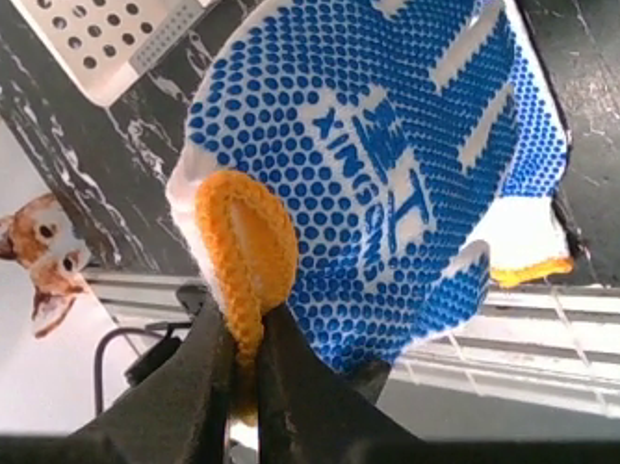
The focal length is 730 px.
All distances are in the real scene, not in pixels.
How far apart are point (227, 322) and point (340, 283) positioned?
0.047m

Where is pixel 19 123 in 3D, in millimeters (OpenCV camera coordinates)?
(-301, -112, 733)

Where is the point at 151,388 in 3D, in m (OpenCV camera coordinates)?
(-0.020, 0.020, 0.092)

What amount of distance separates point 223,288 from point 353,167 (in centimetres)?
5.9

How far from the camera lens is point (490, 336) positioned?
1.545ft

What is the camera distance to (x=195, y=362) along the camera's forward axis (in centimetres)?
10.2

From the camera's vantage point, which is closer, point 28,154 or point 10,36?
point 10,36

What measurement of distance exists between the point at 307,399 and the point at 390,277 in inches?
3.66

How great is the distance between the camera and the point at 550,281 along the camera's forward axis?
0.410 m

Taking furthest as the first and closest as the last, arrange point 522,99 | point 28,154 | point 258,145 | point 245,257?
point 28,154 → point 522,99 → point 258,145 → point 245,257

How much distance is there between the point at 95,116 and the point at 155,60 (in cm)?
27.4

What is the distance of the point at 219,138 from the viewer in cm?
15.3

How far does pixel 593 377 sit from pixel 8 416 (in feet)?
2.102

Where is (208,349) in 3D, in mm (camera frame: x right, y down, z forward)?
(-15, 17, 108)

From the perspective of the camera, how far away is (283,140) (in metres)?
0.159

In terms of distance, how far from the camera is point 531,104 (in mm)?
343

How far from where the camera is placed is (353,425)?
81mm

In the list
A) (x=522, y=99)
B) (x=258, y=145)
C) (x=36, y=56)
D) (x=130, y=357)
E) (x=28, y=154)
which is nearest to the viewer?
(x=258, y=145)

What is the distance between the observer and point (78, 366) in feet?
2.853

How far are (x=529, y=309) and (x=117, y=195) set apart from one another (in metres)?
0.410

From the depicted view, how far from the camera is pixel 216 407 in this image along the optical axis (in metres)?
0.090

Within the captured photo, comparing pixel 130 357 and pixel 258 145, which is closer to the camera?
pixel 258 145
